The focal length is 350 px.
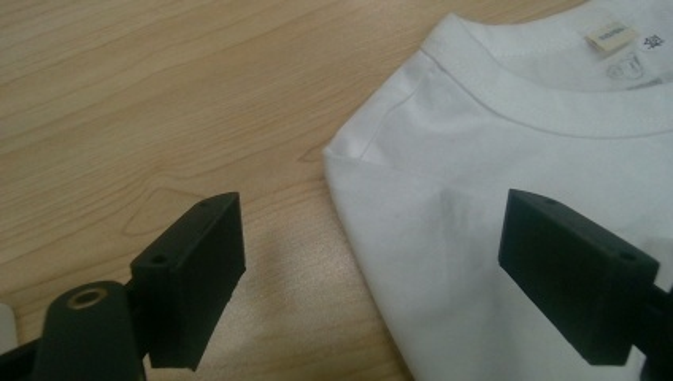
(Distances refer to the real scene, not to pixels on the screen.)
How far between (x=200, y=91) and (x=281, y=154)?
1.83 inches

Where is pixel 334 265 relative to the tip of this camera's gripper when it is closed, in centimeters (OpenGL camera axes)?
(-1.1, -1.8, -0.4)

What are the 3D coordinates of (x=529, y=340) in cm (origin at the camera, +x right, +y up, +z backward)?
(6.1, -4.7, -10.8)

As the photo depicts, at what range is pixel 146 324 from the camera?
2.50 inches

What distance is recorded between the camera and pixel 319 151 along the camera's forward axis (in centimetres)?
13.2

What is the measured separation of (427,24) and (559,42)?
0.057 meters

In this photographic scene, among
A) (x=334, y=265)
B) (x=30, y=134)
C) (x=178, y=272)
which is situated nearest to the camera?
(x=178, y=272)

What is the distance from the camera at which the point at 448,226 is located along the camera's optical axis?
0.121 metres

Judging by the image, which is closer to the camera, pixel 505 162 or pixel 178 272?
pixel 178 272

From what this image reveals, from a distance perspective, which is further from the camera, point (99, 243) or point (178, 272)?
point (99, 243)

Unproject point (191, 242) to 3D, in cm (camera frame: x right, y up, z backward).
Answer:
(-3.0, -1.1, -7.0)

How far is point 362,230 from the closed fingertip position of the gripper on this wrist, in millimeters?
10

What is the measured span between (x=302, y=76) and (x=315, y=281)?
8.4cm

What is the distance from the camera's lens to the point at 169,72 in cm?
14.7

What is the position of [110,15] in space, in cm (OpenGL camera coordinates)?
(-10.6, 8.2, -15.9)

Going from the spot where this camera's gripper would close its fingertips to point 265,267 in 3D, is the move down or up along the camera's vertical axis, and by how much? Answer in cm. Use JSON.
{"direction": "down", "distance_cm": 1.9}

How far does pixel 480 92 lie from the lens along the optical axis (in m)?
0.140

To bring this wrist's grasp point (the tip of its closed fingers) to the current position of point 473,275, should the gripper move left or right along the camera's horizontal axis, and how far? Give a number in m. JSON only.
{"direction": "right", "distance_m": 0.036}

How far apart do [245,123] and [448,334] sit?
10.6cm

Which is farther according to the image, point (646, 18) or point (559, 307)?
point (646, 18)

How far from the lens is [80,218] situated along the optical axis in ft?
0.411

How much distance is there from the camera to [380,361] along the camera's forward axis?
10.7 centimetres

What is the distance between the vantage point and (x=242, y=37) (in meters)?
0.153

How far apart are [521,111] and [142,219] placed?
15.0 centimetres

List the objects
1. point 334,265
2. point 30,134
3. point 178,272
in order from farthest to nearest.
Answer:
point 30,134 → point 334,265 → point 178,272

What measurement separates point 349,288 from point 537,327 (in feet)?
0.200

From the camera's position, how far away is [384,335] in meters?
0.109
